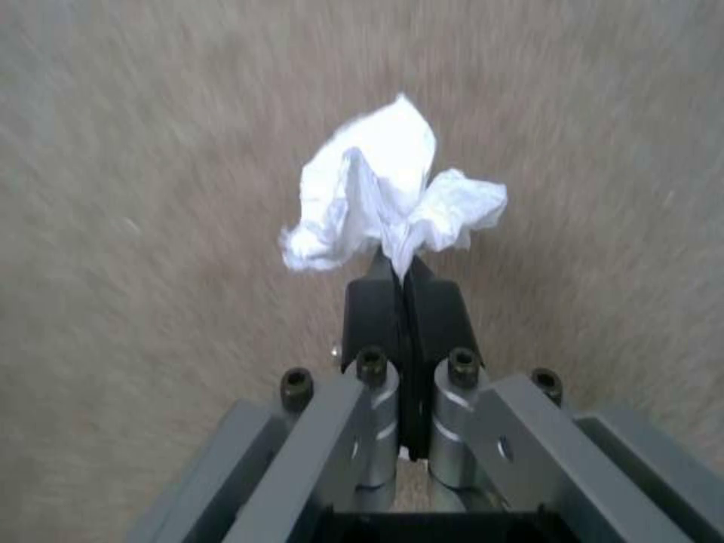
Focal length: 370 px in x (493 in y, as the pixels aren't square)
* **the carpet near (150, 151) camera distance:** 206 mm.
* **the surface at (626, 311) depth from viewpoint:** 181 mm.
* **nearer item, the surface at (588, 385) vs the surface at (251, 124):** The surface at (588, 385).
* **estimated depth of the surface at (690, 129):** 208 mm.
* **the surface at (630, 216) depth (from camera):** 194 mm.
